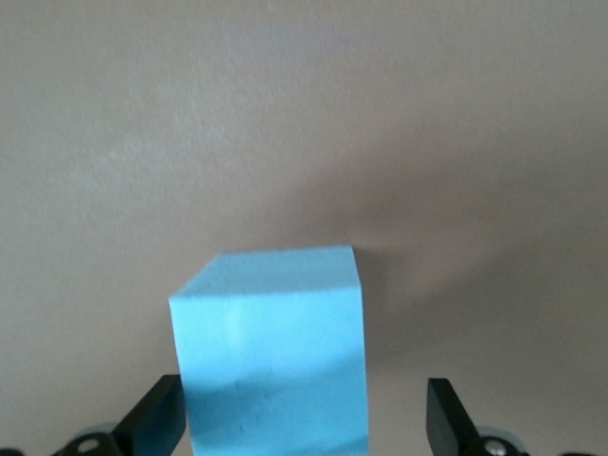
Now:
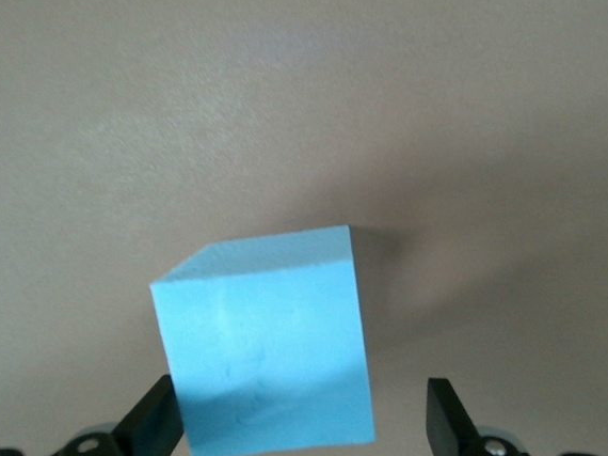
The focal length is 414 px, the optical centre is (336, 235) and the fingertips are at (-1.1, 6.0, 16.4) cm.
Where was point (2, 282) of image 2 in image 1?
[18, 302]
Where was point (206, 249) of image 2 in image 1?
[216, 261]
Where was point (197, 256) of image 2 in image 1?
[209, 270]
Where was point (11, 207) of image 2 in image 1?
[25, 230]
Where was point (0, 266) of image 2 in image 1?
[15, 287]
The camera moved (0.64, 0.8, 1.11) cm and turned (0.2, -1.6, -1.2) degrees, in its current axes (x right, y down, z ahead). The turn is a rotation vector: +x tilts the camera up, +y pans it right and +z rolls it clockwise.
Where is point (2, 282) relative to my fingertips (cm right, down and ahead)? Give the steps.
Same point in image 1: (18, 302)
Lens distortion: small
Corrected for the turn = (18, 302) rotated by (-0.2, 1.6, 1.2) degrees = (35, 296)
Parallax in x = 35 - 2 = 33 px
Pixels from centre = 35 - 336 = -301 px
Depth = (focal length × move right - pixels from centre × move ahead) / parallax = (414 × 0.64 - (-301) × 1.11) / 33 = (264.96 - (-334.11)) / 33 = 599.07 / 33 = 18.2 cm
Right of the camera ≈ -14.9 cm
Down from the camera ≈ 2.1 cm
Offset = (right, down, depth) - fingertips = (-14.9, 2.1, 18.2) - (-1.1, 6.0, 16.4) = (-13.8, -3.9, 1.8) cm
Is that point where the fingertips would close? no
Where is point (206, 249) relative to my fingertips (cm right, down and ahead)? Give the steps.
Same point in image 1: (216, 261)
Lens distortion: small
Corrected for the turn = (216, 261) rotated by (-0.2, 1.6, 1.2) degrees = (228, 260)
Parallax in x = 228 - 206 = 22 px
Pixels from centre = 228 - 336 = -108 px
Depth = (focal length × move right - pixels from centre × move ahead) / parallax = (414 × 0.64 - (-108) × 1.11) / 22 = (264.96 - (-119.88)) / 22 = 384.84 / 22 = 17.5 cm
Right of the camera = (x - centre x) × depth / focal length = (206 - 336) × 17.5 / 414 = -5.5 cm
Down from the camera = (y - centre y) × depth / focal length = (249 - 235) × 17.5 / 414 = 0.6 cm
Offset = (right, down, depth) - fingertips = (-5.5, 0.6, 17.5) - (-1.1, 6.0, 16.4) = (-4.4, -5.4, 1.1) cm
Is that point where the fingertips would close? no
